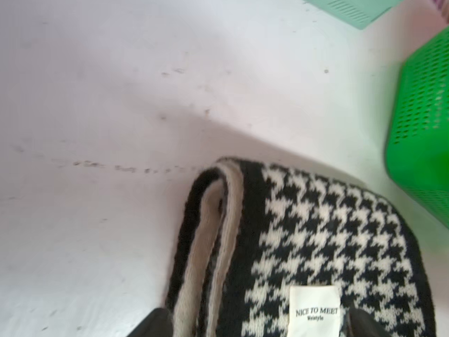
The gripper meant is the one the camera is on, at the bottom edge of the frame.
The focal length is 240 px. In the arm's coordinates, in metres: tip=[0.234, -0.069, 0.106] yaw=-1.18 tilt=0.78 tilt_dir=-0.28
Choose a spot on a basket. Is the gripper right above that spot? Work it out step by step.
Basket: at (428, 162)
Where the gripper would land: (198, 279)
Gap right in the image: about 0.238 m
Gap up in the image: about 0.094 m
Image right, in the arm's axes = (cos(yaw), sin(yaw)) = (cos(-1.18), sin(-1.18)) = (0.381, -0.925)
Image up, in the arm's axes = (-sin(yaw), cos(yaw)) = (0.925, 0.381)
Move = gap right * image right + gap up * image up = 0.238 * (0.381, -0.925) + 0.094 * (0.925, 0.381) = (0.178, -0.184) m
Goal = tip + move = (0.234, -0.069) + (0.178, -0.184) = (0.412, -0.253) m
Length of the move = sqrt(0.178^2 + (-0.184)^2) = 0.256 m
Lined up (within 0.02 m)? 0.256 >= 0.02, so no
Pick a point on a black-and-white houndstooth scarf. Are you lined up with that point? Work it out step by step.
Black-and-white houndstooth scarf: at (278, 226)
Where the gripper would land: (198, 279)
Gap right in the image: about 0.058 m
Gap up in the image: about 0.033 m
Image right, in the arm's axes = (cos(yaw), sin(yaw)) = (cos(-1.18), sin(-1.18)) = (0.381, -0.925)
Image up, in the arm's axes = (-sin(yaw), cos(yaw)) = (0.925, 0.381)
Move = gap right * image right + gap up * image up = 0.058 * (0.381, -0.925) + 0.033 * (0.925, 0.381) = (0.053, -0.041) m
Goal = tip + move = (0.234, -0.069) + (0.053, -0.041) = (0.287, -0.110) m
Length of the move = sqrt(0.053^2 + (-0.041)^2) = 0.067 m
Lined up (within 0.02 m)? 0.067 >= 0.02, so no
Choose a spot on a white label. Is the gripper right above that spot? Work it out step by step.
White label: at (313, 329)
Where the gripper would land: (198, 279)
Gap right in the image: about 0.092 m
Gap up in the image: about -0.044 m
Image right, in the arm's axes = (cos(yaw), sin(yaw)) = (cos(-1.18), sin(-1.18)) = (0.381, -0.925)
Image up, in the arm's axes = (-sin(yaw), cos(yaw)) = (0.925, 0.381)
Move = gap right * image right + gap up * image up = 0.092 * (0.381, -0.925) + (-0.044) * (0.925, 0.381) = (-0.006, -0.102) m
Goal = tip + move = (0.234, -0.069) + (-0.006, -0.102) = (0.228, -0.171) m
Length of the move = sqrt((-0.006)^2 + (-0.102)^2) = 0.102 m
Lined up (within 0.02 m)? 0.102 >= 0.02, so no
